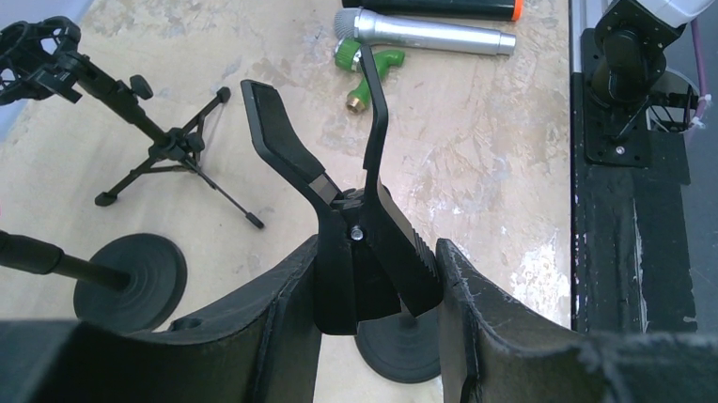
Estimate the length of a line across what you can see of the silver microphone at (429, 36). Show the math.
True span ≈ 23.2 cm
Opposite edges: (334, 20), (512, 50)
Apparent span = √((512 - 334)² + (50 - 20)²) = 181 px
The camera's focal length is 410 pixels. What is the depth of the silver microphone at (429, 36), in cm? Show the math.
Depth = focal length · true span / apparent span = 410 · 23.2 / 181 = 52.6 cm
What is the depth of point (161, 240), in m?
0.434
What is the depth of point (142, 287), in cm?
40.8
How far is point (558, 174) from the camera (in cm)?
46.0
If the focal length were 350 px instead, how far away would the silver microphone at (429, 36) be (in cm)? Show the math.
Depth = focal length · true span / apparent span = 350 · 23.2 / 181 = 44.9 cm
